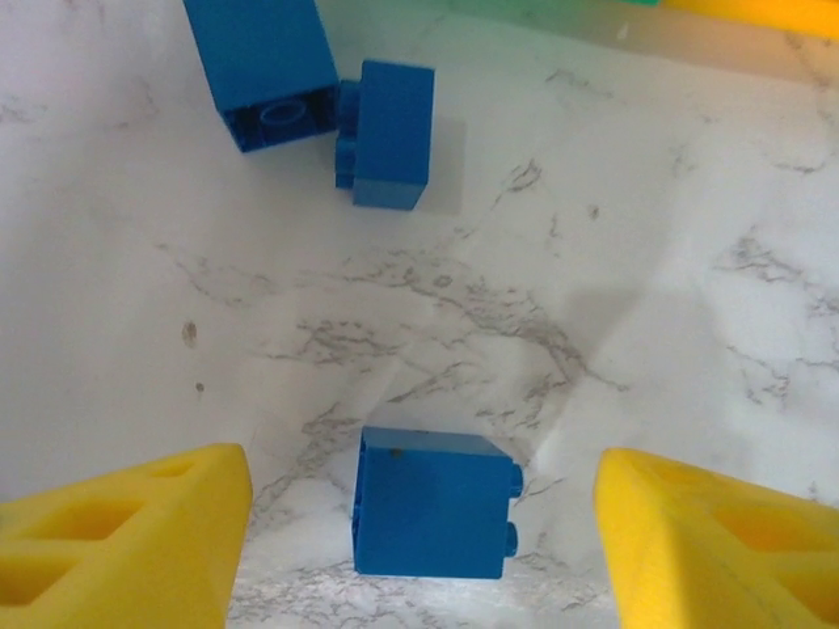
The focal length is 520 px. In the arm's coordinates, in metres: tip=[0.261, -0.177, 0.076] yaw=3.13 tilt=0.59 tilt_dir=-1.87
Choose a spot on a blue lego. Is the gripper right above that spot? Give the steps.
Blue lego: at (433, 505)
Where the gripper would land: (393, 431)
Error right in the image ≈ 0.009 m
Error up in the image ≈ -0.018 m
Image right, in the arm's axes = (cos(yaw), sin(yaw)) = (cos(3.13), sin(3.13)) = (-1.000, 0.012)
Image up, in the arm's axes = (-sin(yaw), cos(yaw)) = (-0.012, -1.000)
Move = error right * image right + error up * image up = 0.009 * (-1.000, 0.012) + (-0.018) * (-0.012, -1.000) = (-0.009, 0.018) m
New position = tip + move = (0.261, -0.177) + (-0.009, 0.018) = (0.252, -0.159) m
Length of the move = sqrt((-0.009)^2 + 0.018^2) = 0.02012 m
Lined up (within 0.02 m)? 0.02012 >= 0.02, so no
